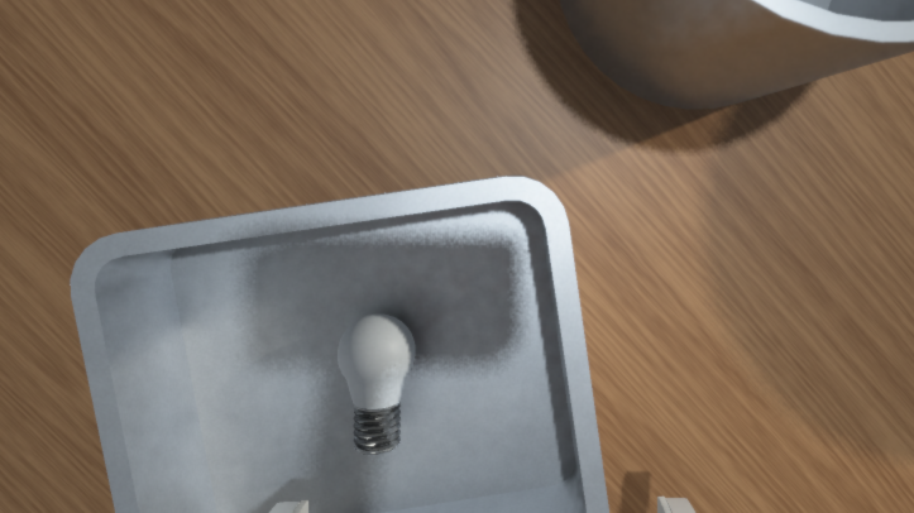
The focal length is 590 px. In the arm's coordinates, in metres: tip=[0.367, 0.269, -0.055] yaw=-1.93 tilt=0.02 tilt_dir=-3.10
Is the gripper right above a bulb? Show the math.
Bulb: pixel (376, 378)
Going straight down, the gripper lands at: (488, 458)
Offset right in the picture: about -0.030 m
Offset up in the picture: about 0.035 m
Picture right, in the arm's axes = (cos(yaw), sin(yaw)) = (cos(-1.93), sin(-1.93)) = (-0.352, -0.936)
Picture up, in the arm's axes = (-sin(yaw), cos(yaw)) = (0.936, -0.352)
Move = offset right * picture right + offset up * picture up = -0.030 * (-0.352, -0.936) + 0.035 * (0.936, -0.352) = (0.043, 0.016) m
Target = tip + move = (0.367, 0.269) + (0.043, 0.016) = (0.410, 0.285) m
Distance to move = sqrt(0.043^2 + 0.016^2) = 0.046 m
Lined up (within 0.02 m)? 0.046 >= 0.02, so no
